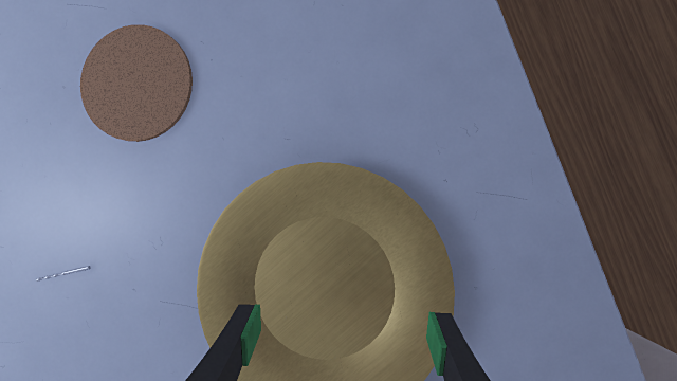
Q1. How much distance separates the camera from the coaster at column 135, row 83?
A1. Roughly 29.4 centimeters.

Q2. Camera distance of the plate at column 327, row 275?
A2. About 27.4 centimeters from the camera.

Q3. Tell me whether point column 479, row 40 is closer to the camera than point column 535, row 67. (yes/no)
A3. yes

Q4. Give an estimate of the distance between point column 512, row 173 and the plate at column 327, row 275.
A4. Straight line: 16.2 centimeters.

Q5. distance camera point column 640, row 37
A5. The depth is 84.8 centimeters.

